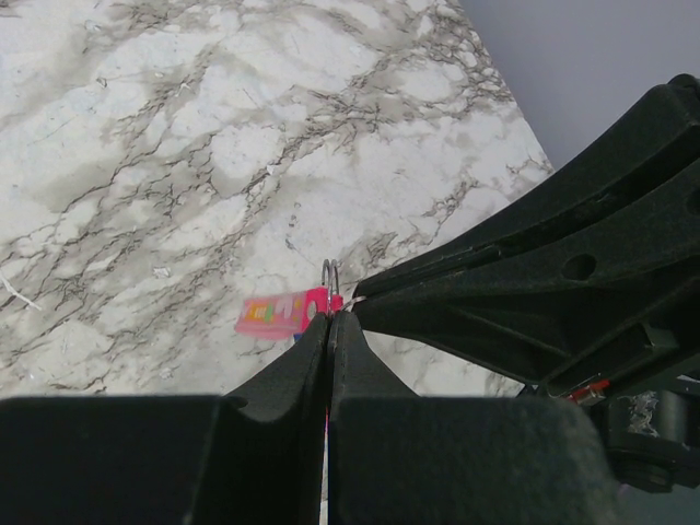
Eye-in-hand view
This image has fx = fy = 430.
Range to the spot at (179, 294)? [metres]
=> About 0.30 metres from the camera.
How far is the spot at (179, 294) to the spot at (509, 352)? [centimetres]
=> It comes to 22 centimetres.
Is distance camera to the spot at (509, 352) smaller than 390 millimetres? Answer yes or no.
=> Yes.
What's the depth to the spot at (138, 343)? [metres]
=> 0.28 metres, roughly.
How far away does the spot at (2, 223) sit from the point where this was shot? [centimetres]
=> 26 centimetres or so.
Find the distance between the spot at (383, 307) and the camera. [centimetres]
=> Around 15 centimetres.
